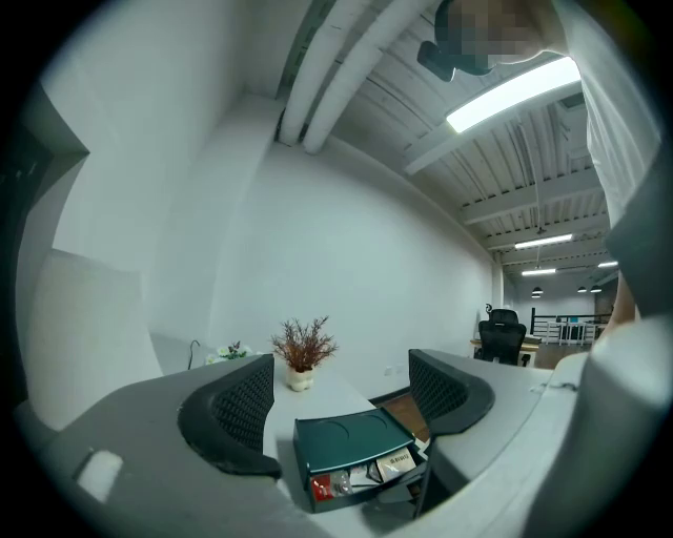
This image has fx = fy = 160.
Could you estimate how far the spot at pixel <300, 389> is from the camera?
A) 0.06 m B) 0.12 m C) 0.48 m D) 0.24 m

C)

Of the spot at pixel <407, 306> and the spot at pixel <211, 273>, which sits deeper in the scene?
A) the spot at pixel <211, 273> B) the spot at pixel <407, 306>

B)

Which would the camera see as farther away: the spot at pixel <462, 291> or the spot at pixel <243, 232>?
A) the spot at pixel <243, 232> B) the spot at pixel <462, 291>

B)

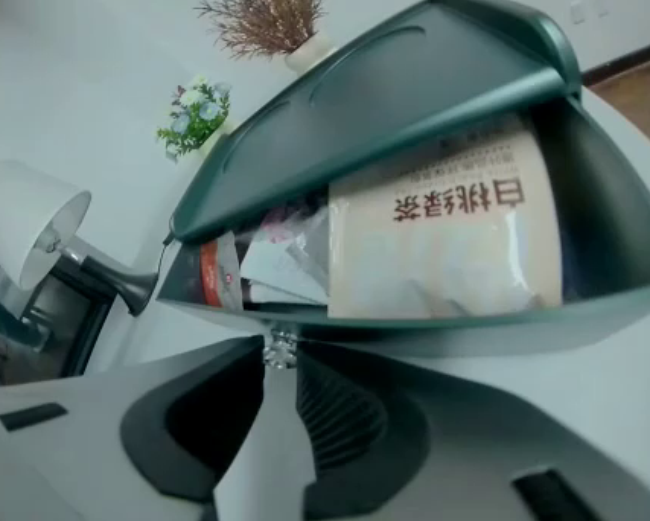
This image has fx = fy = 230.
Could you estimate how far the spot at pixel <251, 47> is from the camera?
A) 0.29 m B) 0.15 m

A)

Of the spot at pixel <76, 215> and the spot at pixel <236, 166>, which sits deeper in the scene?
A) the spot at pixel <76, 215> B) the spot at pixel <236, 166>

A)

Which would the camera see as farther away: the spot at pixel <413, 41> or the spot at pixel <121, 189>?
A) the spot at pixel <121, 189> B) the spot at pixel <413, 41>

A)

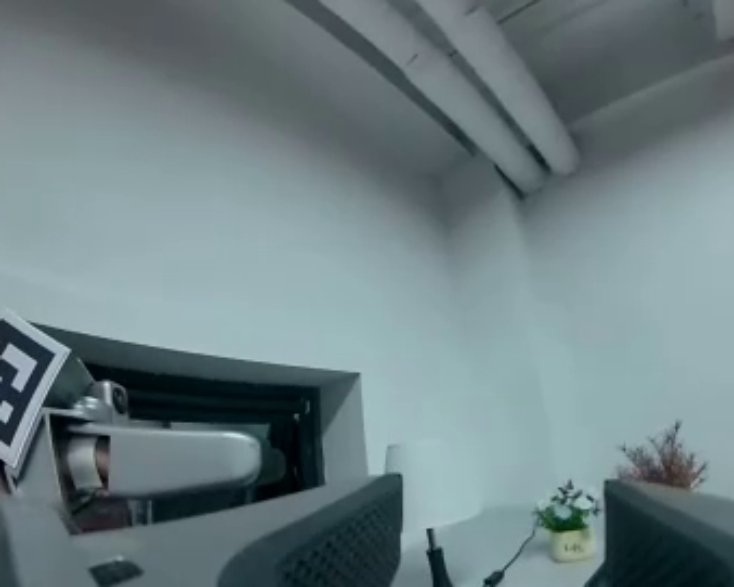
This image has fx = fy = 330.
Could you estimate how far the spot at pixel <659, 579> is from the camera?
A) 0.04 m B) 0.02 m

A)

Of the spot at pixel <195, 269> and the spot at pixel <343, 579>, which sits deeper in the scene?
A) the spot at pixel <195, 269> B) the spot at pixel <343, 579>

A)

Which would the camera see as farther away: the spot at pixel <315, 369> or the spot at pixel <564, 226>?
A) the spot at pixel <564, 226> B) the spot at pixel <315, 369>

A)

